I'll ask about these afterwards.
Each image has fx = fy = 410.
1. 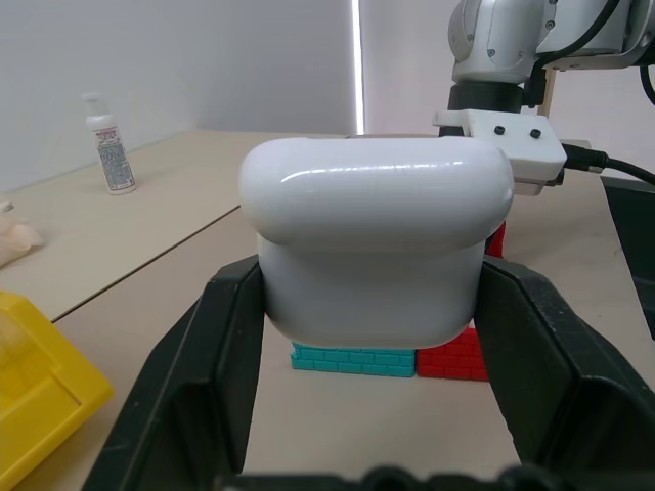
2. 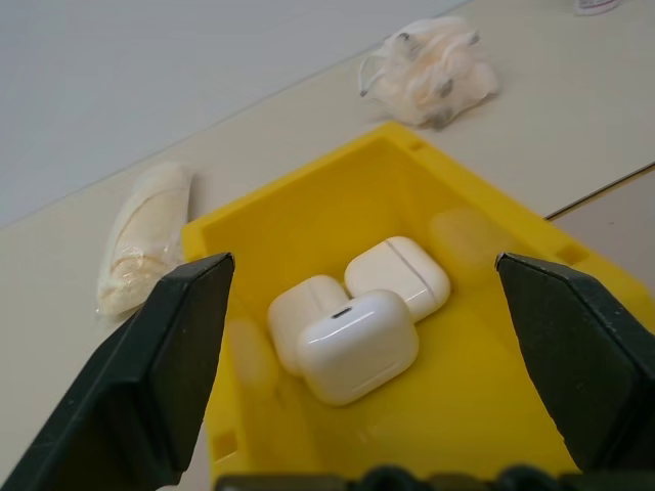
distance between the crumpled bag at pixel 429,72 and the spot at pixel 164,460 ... 0.30 m.
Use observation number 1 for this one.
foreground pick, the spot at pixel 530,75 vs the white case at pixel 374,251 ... The white case at pixel 374,251.
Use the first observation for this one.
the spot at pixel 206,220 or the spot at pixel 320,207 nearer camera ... The spot at pixel 320,207.
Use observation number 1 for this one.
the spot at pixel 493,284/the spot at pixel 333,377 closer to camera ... The spot at pixel 493,284.
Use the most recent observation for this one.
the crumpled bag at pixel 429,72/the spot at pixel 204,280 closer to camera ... The spot at pixel 204,280.
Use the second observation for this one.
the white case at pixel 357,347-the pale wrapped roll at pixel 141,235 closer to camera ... The white case.
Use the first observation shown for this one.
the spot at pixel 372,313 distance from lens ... 0.09 m.
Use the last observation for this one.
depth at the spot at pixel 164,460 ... 0.07 m.
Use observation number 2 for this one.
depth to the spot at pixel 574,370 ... 0.07 m.
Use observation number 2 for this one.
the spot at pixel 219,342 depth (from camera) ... 0.09 m.
